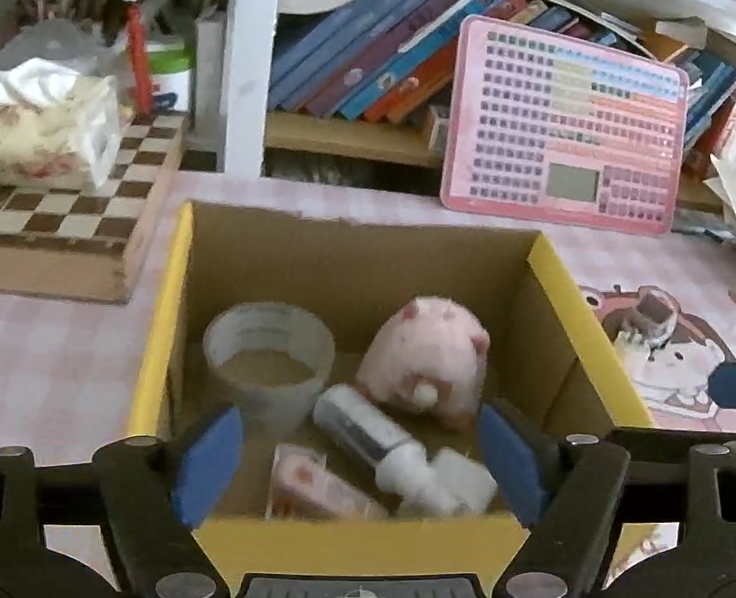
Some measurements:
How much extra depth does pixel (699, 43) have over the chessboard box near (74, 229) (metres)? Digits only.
0.30
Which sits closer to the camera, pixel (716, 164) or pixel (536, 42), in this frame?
pixel (536, 42)
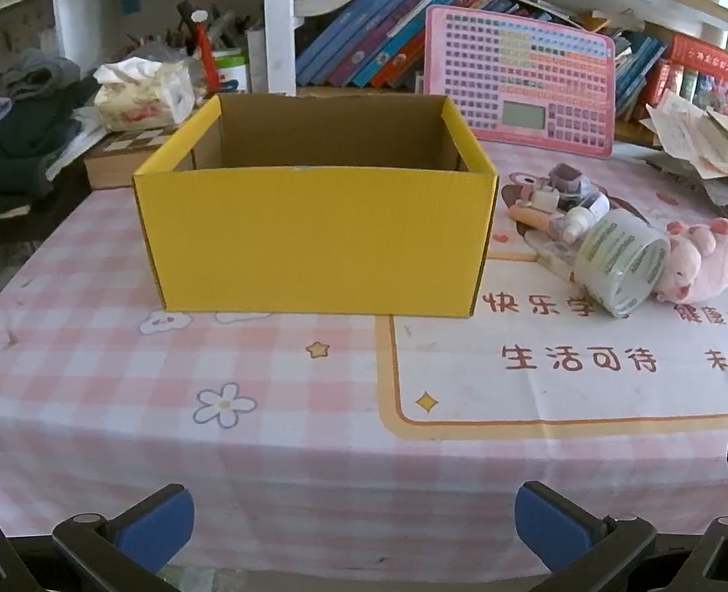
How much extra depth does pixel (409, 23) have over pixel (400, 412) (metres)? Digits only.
0.42
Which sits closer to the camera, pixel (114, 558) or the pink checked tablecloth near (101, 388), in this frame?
pixel (114, 558)
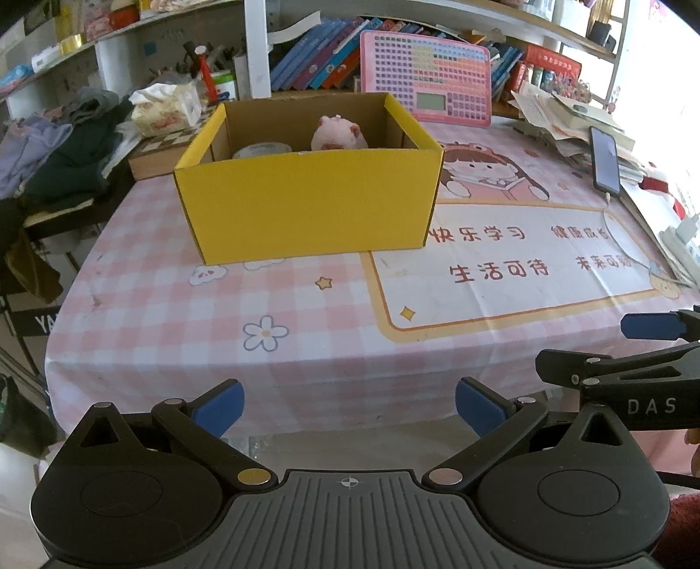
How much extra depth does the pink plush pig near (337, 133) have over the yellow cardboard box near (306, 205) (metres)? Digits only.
0.06
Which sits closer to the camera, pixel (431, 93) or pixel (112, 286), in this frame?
pixel (112, 286)
